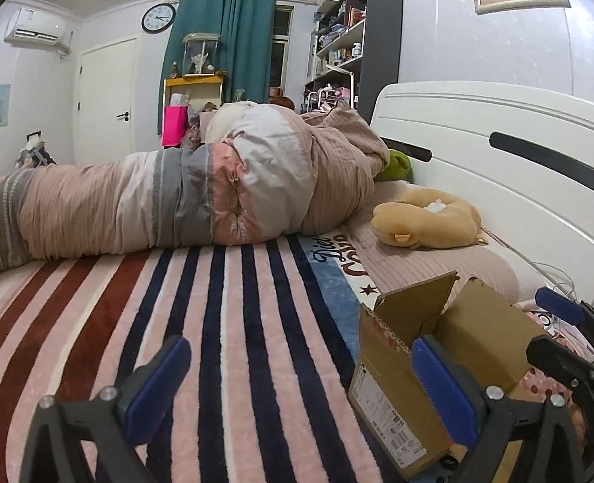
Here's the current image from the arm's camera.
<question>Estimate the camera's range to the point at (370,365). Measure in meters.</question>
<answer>Approximately 0.238 meters</answer>
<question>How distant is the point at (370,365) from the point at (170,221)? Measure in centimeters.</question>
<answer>Approximately 52.7 centimeters</answer>
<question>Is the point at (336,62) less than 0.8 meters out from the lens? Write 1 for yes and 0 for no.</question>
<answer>0</answer>
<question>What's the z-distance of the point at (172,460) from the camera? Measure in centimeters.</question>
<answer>Approximately 19.4 centimeters</answer>
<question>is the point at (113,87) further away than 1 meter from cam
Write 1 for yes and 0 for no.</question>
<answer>1</answer>
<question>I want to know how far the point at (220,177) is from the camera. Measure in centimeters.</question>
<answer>Approximately 59.6 centimeters</answer>
